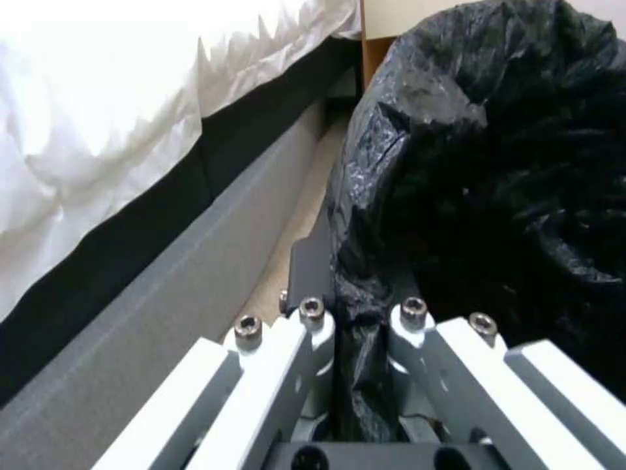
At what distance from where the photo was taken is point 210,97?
0.521m

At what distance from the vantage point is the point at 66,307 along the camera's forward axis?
1.278ft

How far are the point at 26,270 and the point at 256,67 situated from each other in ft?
1.460

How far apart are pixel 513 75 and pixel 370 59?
100.0 centimetres

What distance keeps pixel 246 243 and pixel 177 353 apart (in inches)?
8.33

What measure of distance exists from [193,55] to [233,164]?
8.33 inches

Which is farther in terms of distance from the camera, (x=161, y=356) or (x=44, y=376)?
(x=161, y=356)

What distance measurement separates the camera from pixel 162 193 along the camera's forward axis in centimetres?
49.2

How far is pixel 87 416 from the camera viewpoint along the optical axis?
409 millimetres

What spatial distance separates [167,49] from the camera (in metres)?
0.418

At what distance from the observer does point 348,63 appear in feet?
3.766

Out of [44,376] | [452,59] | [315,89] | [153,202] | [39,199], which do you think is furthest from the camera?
[315,89]

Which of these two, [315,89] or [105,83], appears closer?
[105,83]

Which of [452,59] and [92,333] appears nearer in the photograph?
[452,59]

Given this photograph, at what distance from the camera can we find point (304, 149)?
94.5 centimetres

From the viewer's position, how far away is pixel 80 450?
1.340ft

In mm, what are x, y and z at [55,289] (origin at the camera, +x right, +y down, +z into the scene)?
(-306, 49, 375)

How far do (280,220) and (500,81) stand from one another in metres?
0.685

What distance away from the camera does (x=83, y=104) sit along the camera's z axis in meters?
0.344

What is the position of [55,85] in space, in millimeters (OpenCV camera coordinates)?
(-263, -114, 323)

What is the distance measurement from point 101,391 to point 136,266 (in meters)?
0.133

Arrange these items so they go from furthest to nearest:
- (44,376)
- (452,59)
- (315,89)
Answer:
1. (315,89)
2. (44,376)
3. (452,59)

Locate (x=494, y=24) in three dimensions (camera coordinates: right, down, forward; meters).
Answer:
(0.079, -0.068, 0.136)
